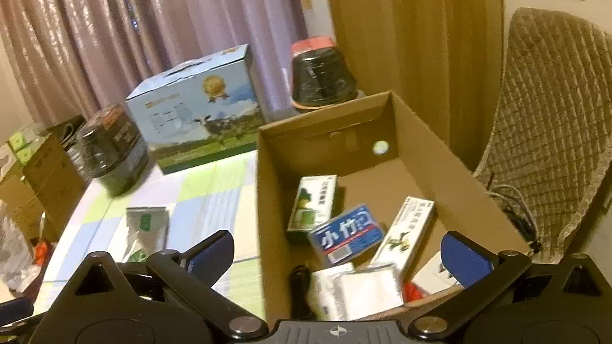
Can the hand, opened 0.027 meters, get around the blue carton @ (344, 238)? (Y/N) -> N.
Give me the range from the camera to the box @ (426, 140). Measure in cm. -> The camera is 38.7 centimeters from the box @ (426, 140).
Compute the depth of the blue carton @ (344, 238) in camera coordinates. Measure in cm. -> Depth: 37.6 centimeters.
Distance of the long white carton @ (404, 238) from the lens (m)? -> Roughly 0.373 meters.
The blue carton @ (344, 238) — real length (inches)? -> It comes to about 3.3 inches.
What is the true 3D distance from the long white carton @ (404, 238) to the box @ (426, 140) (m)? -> 0.124 meters or so.
